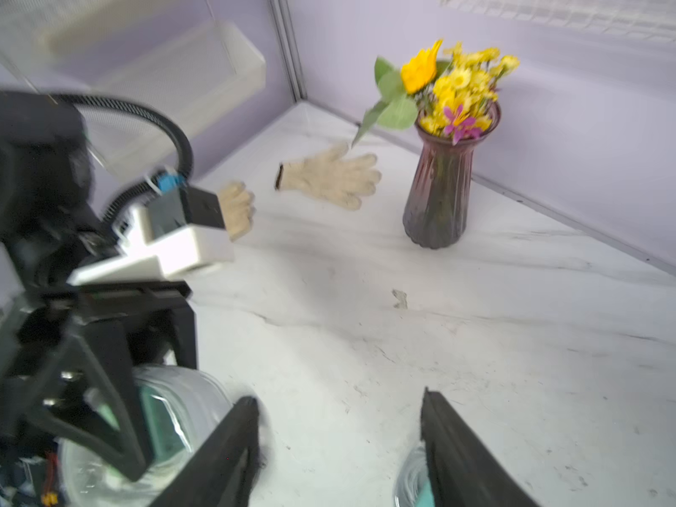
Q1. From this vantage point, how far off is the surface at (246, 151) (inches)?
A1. Approximately 27.2 in

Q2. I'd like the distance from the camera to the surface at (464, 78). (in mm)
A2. Approximately 277 mm

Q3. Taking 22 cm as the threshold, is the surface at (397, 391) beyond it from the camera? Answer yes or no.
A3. Yes

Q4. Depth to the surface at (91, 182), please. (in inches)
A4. Approximately 7.9 in

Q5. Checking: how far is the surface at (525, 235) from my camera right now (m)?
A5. Approximately 0.478 m

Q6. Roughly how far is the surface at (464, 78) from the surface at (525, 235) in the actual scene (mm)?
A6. Approximately 306 mm

